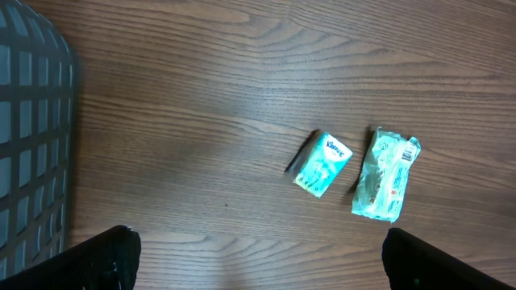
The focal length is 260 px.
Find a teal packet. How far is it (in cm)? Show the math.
Location: (393, 152)
Edges: (374, 218), (398, 134)
Span in pixels = √((398 - 374)² + (218 - 134)²) = 87 px
Actual span ≈ 11.5 cm
Distance = focal length × actual span / span in pixels = 260 × 11.5 / 87 = 34.4 cm
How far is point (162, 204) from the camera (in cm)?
33.1
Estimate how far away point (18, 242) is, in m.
0.189
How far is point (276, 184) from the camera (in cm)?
35.1
